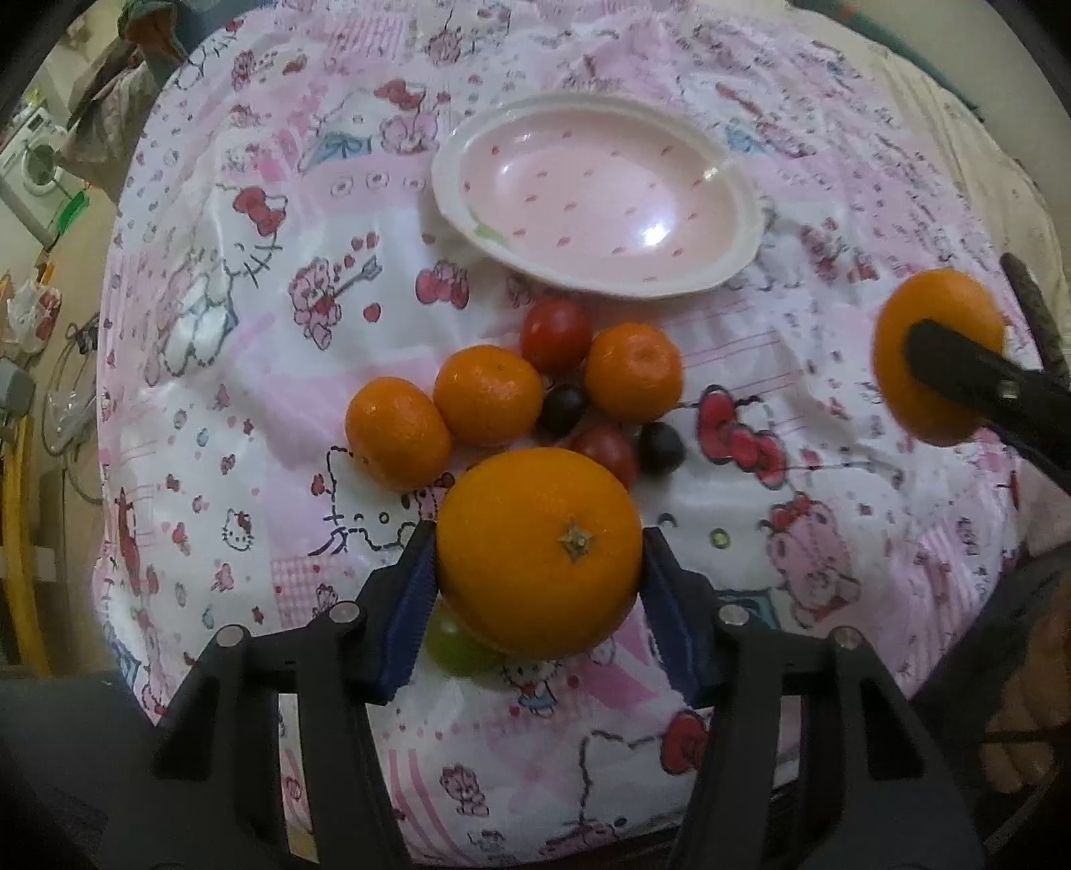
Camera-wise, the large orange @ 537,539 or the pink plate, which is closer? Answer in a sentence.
Checking the large orange @ 537,539 against the pink plate, the one with less depth is the large orange.
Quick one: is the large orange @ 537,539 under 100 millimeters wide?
yes
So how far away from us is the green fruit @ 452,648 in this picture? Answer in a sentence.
In camera coordinates, the green fruit @ 452,648 has a depth of 127 millimeters.
